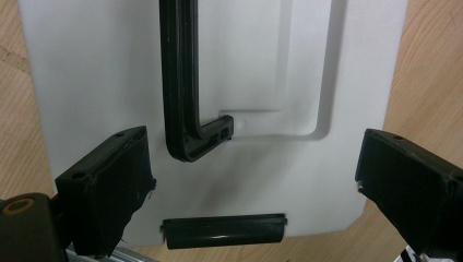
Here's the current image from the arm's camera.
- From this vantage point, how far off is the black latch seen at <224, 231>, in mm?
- It's roughly 133mm from the lens.
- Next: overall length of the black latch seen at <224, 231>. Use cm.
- 6.7cm.
